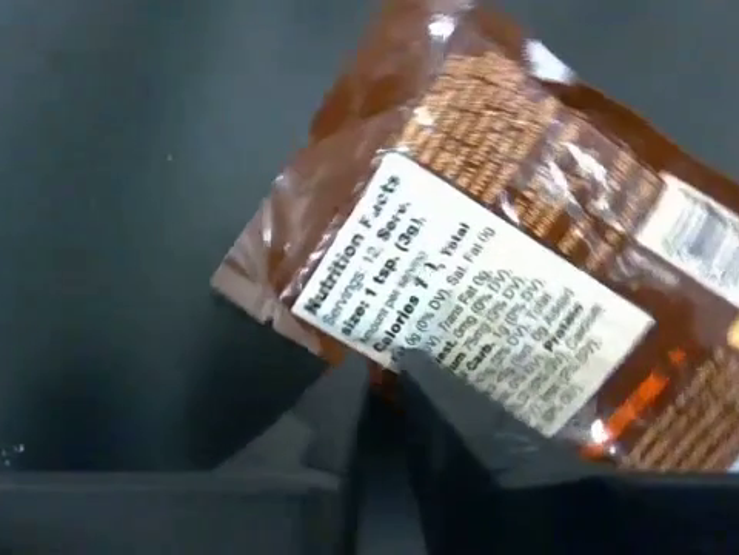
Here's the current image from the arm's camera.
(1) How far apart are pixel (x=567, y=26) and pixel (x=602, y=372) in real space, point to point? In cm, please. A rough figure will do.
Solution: Approx. 7 cm.
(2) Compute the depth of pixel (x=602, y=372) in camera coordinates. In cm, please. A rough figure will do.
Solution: Approx. 10 cm.
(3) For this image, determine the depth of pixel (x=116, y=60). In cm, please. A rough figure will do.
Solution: Approx. 9 cm.
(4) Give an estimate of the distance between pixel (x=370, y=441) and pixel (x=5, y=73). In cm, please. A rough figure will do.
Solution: Approx. 10 cm.
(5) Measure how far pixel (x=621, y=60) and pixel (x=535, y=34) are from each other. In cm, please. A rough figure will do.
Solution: Approx. 2 cm.
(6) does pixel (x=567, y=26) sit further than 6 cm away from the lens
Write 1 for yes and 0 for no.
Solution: 1
